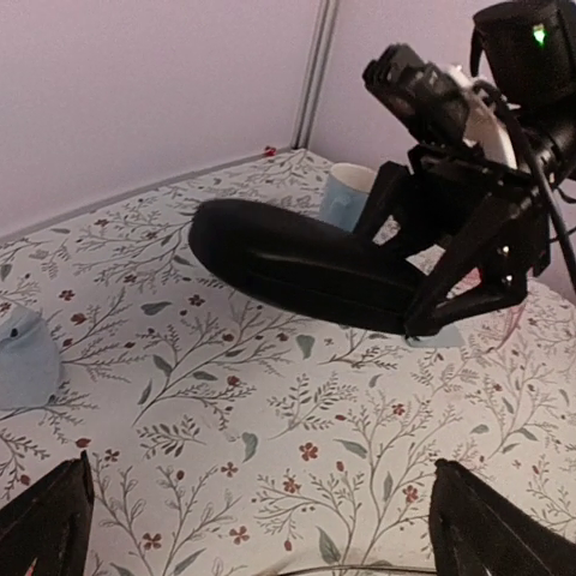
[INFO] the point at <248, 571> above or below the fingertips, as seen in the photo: below
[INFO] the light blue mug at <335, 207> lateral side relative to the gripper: right
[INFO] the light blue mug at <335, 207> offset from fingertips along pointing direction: 39.4 centimeters
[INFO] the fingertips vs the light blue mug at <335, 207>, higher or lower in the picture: lower
